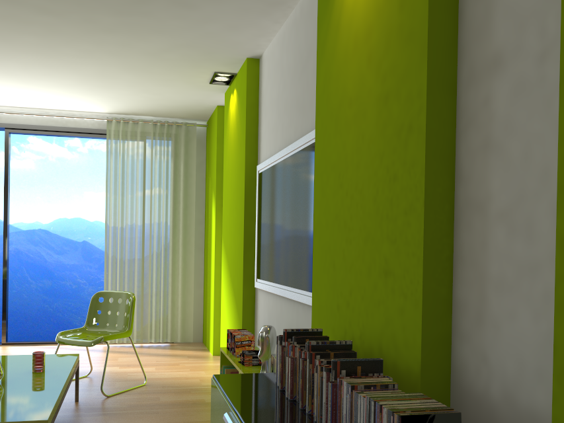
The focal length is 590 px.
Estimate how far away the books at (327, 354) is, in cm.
205.0
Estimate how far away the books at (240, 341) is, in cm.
427.3
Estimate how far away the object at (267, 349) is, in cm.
357.0
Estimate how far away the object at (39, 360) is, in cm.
367.0
